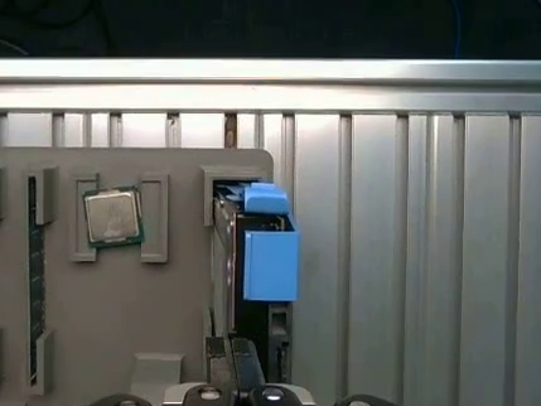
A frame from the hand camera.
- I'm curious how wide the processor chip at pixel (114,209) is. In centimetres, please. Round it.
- 4 centimetres
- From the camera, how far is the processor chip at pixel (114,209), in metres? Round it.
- 0.33 metres
